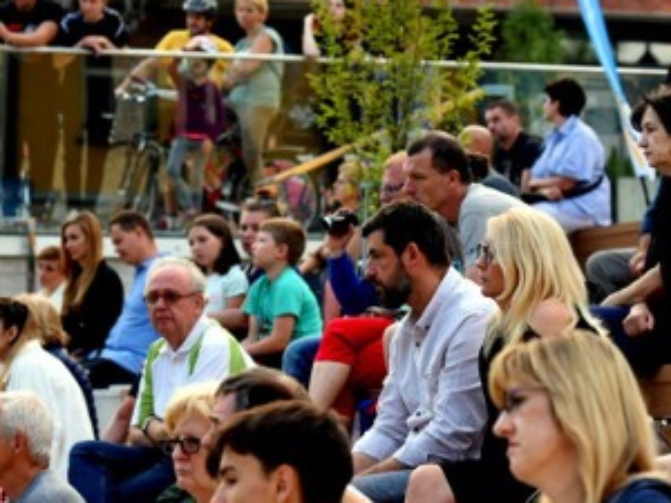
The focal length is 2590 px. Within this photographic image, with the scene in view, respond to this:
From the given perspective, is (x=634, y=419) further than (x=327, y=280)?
No

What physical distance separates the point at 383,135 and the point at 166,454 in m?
5.64

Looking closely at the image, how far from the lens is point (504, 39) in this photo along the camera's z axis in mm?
33106

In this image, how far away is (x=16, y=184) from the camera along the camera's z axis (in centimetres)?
1906

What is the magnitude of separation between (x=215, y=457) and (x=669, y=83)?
10582 mm

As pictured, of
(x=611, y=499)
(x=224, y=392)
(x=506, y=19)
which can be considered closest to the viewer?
(x=611, y=499)

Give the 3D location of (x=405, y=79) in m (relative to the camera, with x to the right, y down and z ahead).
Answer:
(0.44, -1.08, 16.33)

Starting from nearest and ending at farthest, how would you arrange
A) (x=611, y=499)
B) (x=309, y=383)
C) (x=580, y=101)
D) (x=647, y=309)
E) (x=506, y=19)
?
(x=611, y=499), (x=647, y=309), (x=309, y=383), (x=580, y=101), (x=506, y=19)

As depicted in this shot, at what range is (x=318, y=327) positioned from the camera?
13488 millimetres

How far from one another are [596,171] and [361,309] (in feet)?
11.9

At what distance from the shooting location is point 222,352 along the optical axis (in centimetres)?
1106

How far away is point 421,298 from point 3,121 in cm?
1040

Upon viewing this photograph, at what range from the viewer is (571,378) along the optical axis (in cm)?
519

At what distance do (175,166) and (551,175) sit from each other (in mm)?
3727

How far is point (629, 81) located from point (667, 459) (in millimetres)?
13380

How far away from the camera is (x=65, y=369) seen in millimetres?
12083

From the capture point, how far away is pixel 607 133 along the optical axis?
18751 mm

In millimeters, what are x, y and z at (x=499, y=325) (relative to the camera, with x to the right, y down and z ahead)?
(519, 233, 8172)

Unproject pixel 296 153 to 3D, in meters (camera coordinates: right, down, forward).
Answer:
(-0.27, -0.69, 18.27)

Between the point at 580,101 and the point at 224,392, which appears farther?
the point at 580,101

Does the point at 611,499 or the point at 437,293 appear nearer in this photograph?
the point at 611,499

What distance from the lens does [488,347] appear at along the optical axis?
8.17 meters

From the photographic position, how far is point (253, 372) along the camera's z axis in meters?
7.75
